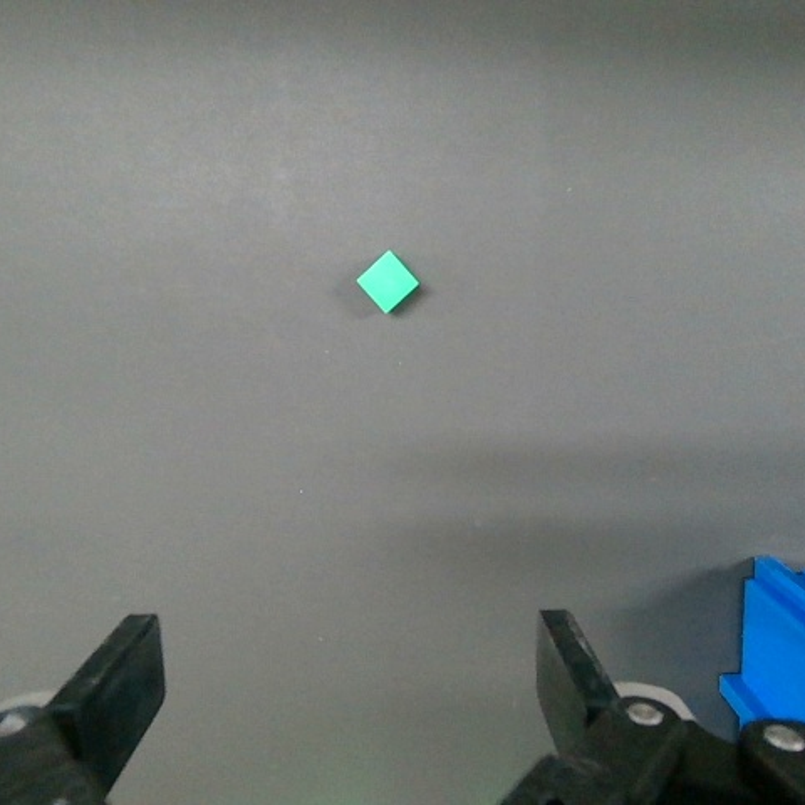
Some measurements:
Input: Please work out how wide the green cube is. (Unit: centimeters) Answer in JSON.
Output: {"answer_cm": 3.8}
